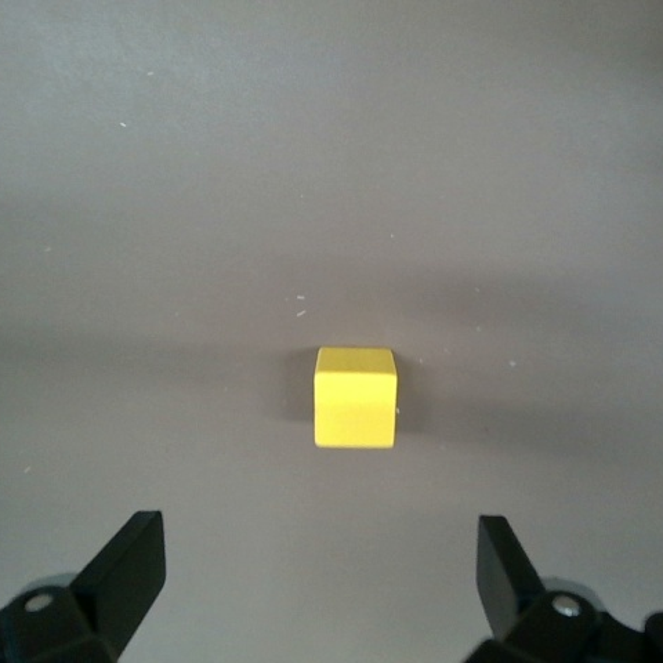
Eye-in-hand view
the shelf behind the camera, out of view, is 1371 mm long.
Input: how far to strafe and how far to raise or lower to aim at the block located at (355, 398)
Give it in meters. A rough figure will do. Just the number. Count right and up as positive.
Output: [+0.01, +0.00]
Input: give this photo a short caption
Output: yellow block in front of an open gripper
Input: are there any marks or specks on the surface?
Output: yes, there are a few tiny pale specks scattered over it.
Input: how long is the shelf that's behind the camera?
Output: the shelf is 1371 mm long.
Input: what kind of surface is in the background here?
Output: it's a plain, smooth grey surface.
